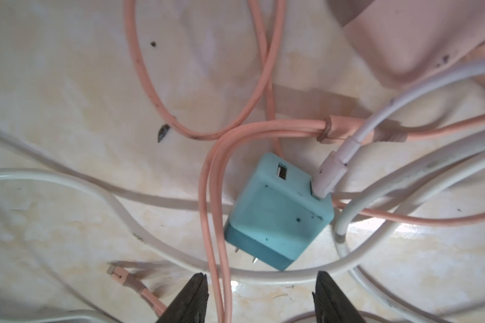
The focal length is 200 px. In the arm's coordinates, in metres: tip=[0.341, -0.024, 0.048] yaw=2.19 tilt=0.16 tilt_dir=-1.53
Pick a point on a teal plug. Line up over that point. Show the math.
Teal plug: at (278, 211)
Where the gripper would land: (259, 266)
Offset right in the image ~ 0.009 m
Offset up in the image ~ 0.034 m
Image right, in the arm's axes = (cos(yaw), sin(yaw)) = (cos(2.19), sin(2.19)) = (-0.580, 0.814)
Image up, in the arm's axes = (-sin(yaw), cos(yaw)) = (-0.814, -0.580)
Move = offset right * image right + offset up * image up = 0.009 * (-0.580, 0.814) + 0.034 * (-0.814, -0.580) = (-0.033, -0.012) m
Target = tip + move = (0.341, -0.024) + (-0.033, -0.012) = (0.308, -0.036) m
Length of the move = sqrt((-0.033)**2 + (-0.012)**2) = 0.035 m
Lined up already (within 0.02 m)? 0.035 >= 0.02, so no
